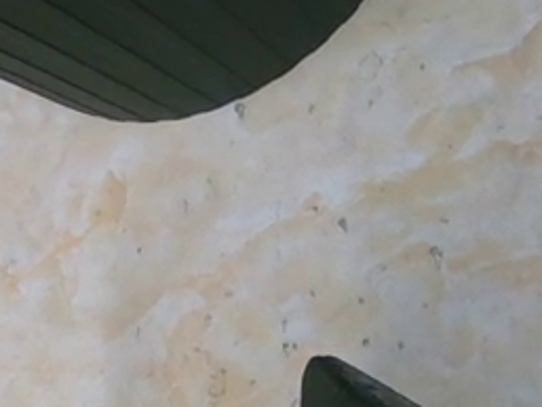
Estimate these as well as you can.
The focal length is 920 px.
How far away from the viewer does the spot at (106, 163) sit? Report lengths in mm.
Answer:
The depth is 335 mm.
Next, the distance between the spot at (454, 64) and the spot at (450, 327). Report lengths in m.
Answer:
0.079 m
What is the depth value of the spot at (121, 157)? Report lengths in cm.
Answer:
Around 33.3 cm.
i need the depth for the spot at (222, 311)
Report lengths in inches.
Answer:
Its depth is about 11.8 in.
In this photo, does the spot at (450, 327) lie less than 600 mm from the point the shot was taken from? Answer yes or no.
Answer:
Yes
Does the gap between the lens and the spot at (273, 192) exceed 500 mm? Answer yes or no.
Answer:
No
